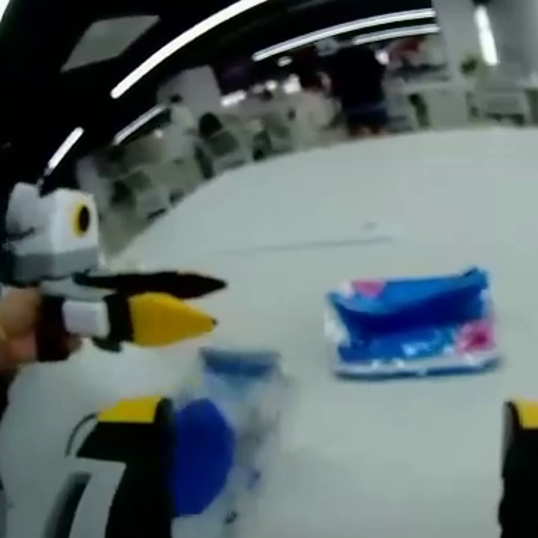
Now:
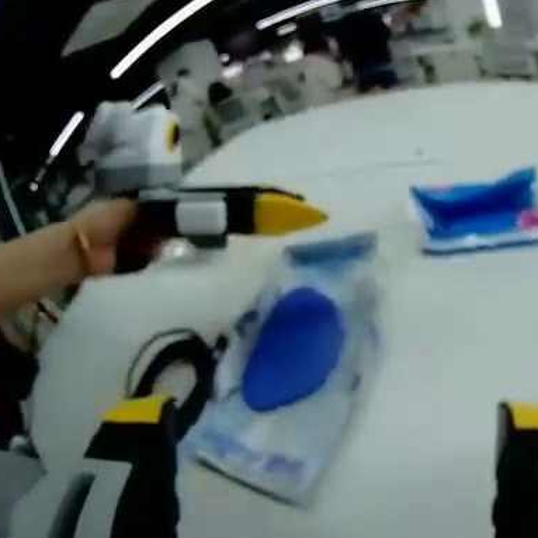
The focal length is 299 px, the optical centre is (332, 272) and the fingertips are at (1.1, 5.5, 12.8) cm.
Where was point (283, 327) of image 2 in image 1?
[185, 439]
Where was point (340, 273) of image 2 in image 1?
[241, 391]
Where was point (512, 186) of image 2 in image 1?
[455, 294]
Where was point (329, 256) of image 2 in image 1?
[233, 369]
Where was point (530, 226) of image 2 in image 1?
[471, 348]
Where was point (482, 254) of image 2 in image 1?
[407, 382]
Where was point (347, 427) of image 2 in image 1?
out of view
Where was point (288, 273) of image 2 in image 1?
[200, 378]
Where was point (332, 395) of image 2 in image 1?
[210, 522]
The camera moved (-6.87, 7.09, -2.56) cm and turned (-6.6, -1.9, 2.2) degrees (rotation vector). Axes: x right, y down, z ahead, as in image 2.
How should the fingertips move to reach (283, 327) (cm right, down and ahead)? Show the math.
Match in image 1: (185, 439)
Lens distortion: too large to triangulate
Estimated depth: about 23.3 cm
Right of the camera = (x - centre x) * depth / focal length = (283 - 332) * 23.3 / 299 = -3.8 cm
Down from the camera = (y - centre y) * depth / focal length = (327 - 272) * 23.3 / 299 = 4.3 cm
From the fingertips = (right, down, depth) - fingertips = (-3.8, 4.3, 23.3) - (1.1, 5.5, 12.8) = (-4.9, -1.2, 10.5) cm
Between the fingers? no
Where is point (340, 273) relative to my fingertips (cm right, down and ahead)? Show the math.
Match in image 1: (241, 391)
Lens distortion: too large to triangulate
Estimated depth: about 25.5 cm
Right of the camera = (x - centre x) * depth / focal length = (340 - 332) * 25.5 / 299 = 0.7 cm
Down from the camera = (y - centre y) * depth / focal length = (273 - 272) * 25.5 / 299 = 0.1 cm
From the fingertips = (right, down, depth) - fingertips = (0.7, 0.1, 25.5) - (1.1, 5.5, 12.8) = (-0.4, -5.4, 12.7) cm
Between the fingers? no
